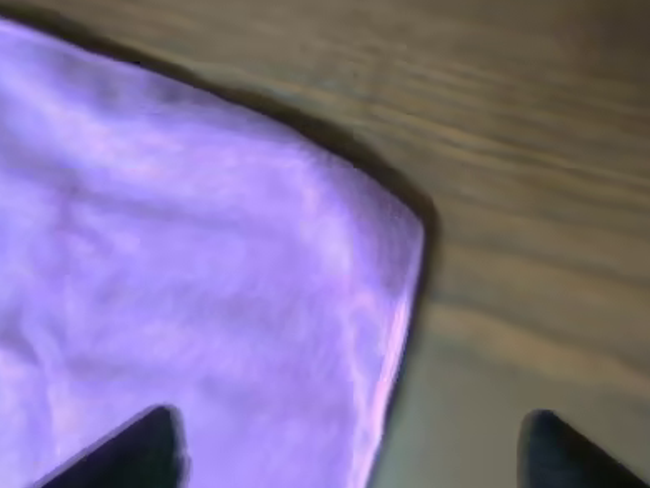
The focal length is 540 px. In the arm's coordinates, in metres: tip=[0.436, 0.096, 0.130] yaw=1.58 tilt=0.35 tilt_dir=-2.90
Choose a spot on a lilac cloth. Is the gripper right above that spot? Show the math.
Lilac cloth: at (107, 253)
Where the gripper would land: (376, 306)
Gap right in the image ≈ -0.119 m
Gap up in the image ≈ 0.021 m
Image right, in the arm's axes = (cos(yaw), sin(yaw)) = (cos(1.58), sin(1.58)) = (-0.009, 1.000)
Image up, in the arm's axes = (-sin(yaw), cos(yaw)) = (-1.000, -0.009)
Move = gap right * image right + gap up * image up = -0.119 * (-0.009, 1.000) + 0.021 * (-1.000, -0.009) = (-0.020, -0.119) m
Target = tip + move = (0.436, 0.096) + (-0.020, -0.119) = (0.416, -0.023) m
Distance to move = sqrt((-0.020)^2 + (-0.119)^2) = 0.121 m
Lined up (within 0.02 m)? 0.121 >= 0.02, so no
